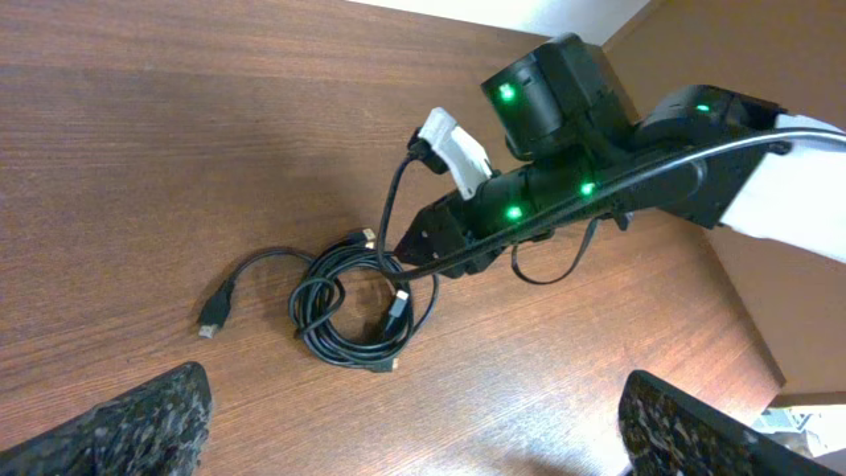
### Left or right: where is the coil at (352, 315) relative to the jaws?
From what I can see, left.

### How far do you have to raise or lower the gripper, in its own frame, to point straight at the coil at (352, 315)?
Shift 18.8 centimetres down.

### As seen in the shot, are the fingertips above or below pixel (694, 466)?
The fingertips appear above pixel (694, 466) in the shot.

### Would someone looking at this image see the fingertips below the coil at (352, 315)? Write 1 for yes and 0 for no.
1.

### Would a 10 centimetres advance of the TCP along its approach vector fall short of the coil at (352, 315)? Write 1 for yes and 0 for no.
1

